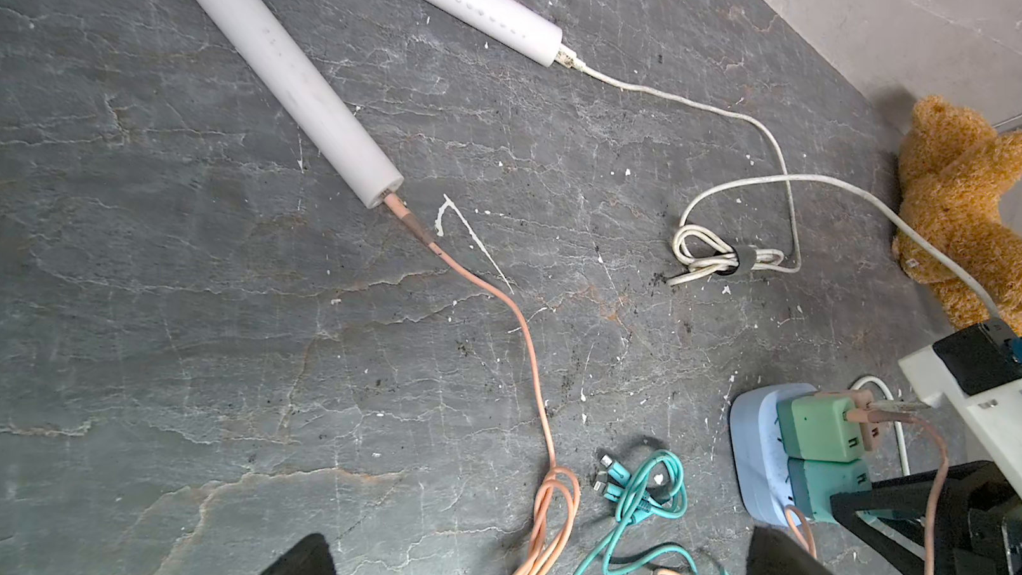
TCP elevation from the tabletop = 146mm
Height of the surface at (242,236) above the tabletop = 0mm
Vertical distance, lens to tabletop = 236mm
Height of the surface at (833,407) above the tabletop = 74mm
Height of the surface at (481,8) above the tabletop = 19mm
